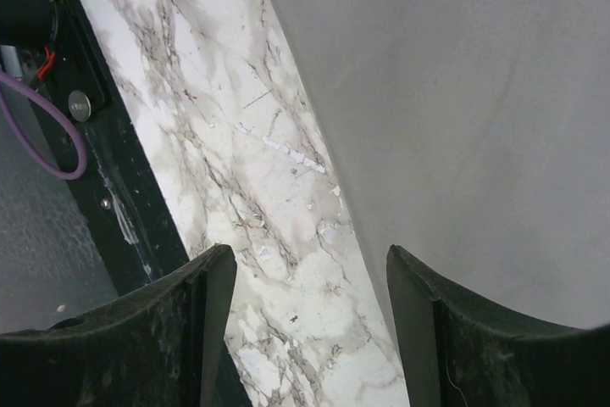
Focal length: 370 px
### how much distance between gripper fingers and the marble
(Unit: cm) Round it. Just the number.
23

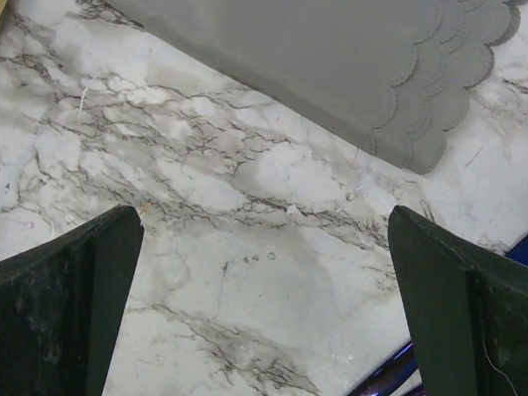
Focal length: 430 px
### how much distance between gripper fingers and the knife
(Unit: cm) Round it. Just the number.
21

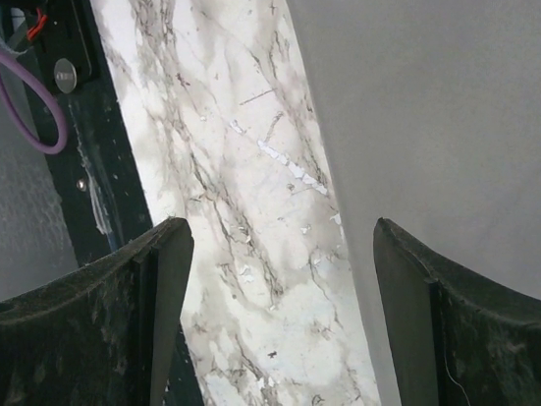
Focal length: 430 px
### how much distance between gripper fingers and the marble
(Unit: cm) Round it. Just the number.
21

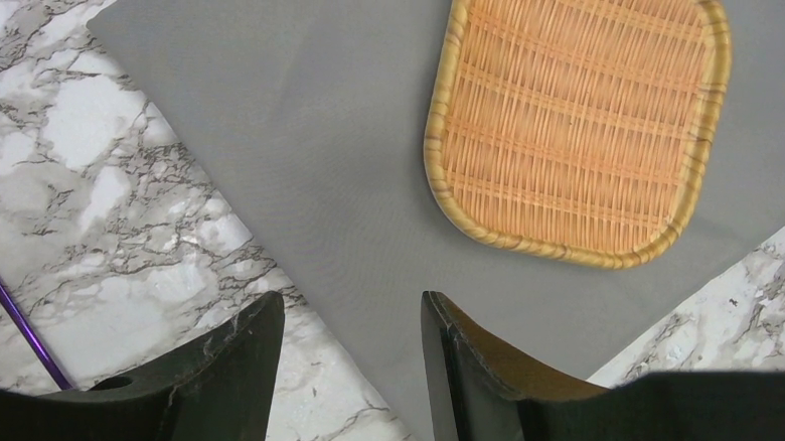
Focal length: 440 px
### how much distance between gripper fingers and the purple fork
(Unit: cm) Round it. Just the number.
21

